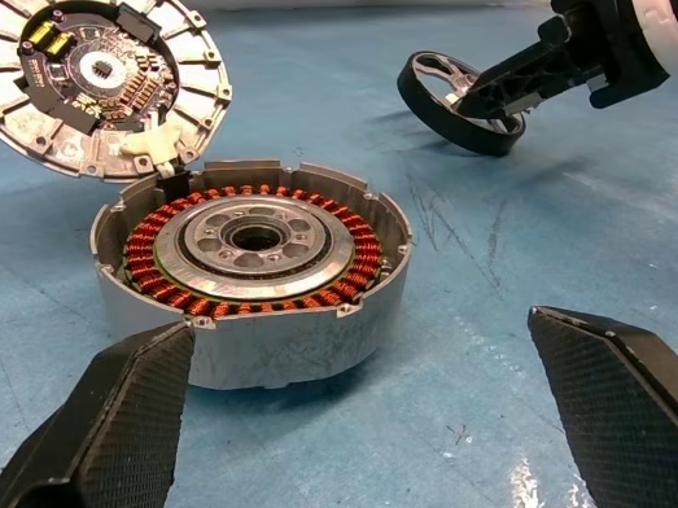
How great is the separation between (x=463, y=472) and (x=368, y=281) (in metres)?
0.06

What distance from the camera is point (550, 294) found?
0.20 metres

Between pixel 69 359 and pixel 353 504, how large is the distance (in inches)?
3.67

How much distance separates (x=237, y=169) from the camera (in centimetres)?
18.7

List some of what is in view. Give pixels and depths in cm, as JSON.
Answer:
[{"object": "housing", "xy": [248, 261], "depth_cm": 15.2}]

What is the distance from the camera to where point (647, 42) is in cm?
22.6

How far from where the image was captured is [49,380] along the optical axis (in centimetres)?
14.2

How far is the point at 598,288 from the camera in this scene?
0.658ft

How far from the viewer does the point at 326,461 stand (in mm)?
130

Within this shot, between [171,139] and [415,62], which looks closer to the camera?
[171,139]

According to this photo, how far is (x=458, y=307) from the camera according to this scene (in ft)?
0.60

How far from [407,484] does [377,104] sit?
0.893 ft

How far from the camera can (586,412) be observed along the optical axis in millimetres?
87

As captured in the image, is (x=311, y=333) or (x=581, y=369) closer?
(x=581, y=369)

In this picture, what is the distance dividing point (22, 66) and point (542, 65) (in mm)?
226

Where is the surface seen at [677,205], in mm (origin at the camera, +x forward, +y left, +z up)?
(263, -169, 24)

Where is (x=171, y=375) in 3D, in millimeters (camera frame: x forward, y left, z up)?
(92, 31, -22)
